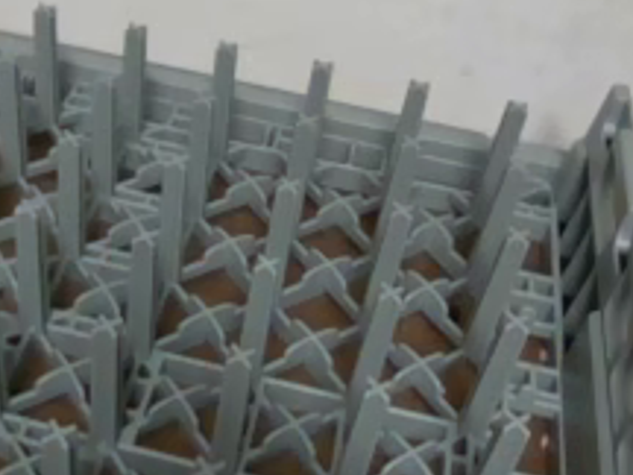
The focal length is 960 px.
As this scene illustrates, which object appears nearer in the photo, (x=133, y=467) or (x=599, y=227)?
(x=133, y=467)

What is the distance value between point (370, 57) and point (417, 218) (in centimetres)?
13.1

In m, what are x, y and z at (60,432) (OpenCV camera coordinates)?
(-0.104, 0.078, 0.375)

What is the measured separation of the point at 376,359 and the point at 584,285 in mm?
114

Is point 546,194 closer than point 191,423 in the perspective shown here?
No

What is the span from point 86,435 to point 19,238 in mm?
102

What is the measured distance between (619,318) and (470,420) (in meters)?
0.081

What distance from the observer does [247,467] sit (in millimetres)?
419

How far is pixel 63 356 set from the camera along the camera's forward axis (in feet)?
1.460

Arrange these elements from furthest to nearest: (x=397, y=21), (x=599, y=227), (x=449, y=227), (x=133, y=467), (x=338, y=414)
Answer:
(x=397, y=21) > (x=449, y=227) > (x=599, y=227) > (x=338, y=414) > (x=133, y=467)

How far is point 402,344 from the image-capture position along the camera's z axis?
19.09 inches

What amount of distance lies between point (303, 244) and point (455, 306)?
0.089 metres

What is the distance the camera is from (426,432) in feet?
1.469

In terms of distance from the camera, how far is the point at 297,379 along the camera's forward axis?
459 millimetres

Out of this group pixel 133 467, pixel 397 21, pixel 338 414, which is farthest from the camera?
pixel 397 21

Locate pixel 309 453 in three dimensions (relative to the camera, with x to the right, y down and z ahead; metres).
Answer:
(-0.004, 0.095, 0.422)

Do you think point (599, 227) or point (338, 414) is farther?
point (599, 227)

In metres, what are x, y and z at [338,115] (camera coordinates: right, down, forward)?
(0.012, -0.076, 0.601)

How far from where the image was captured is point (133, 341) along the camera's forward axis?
44.7 centimetres

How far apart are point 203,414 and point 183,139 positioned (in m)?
0.203

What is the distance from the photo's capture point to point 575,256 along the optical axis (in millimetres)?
519

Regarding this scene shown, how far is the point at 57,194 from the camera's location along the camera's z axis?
1.636ft

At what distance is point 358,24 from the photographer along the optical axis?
2.028 ft
